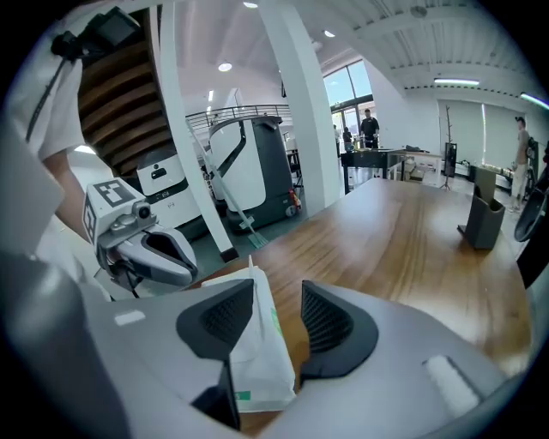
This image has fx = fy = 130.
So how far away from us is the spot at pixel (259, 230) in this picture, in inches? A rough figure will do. It's about 51 in away.
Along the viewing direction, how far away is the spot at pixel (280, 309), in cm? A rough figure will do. Maybe 17 cm.
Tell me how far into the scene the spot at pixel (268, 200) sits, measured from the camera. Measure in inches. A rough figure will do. About 48 in from the camera.
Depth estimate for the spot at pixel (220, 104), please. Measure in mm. Roughly 4581 mm.
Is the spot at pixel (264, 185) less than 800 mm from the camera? No
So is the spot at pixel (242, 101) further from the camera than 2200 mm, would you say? Yes
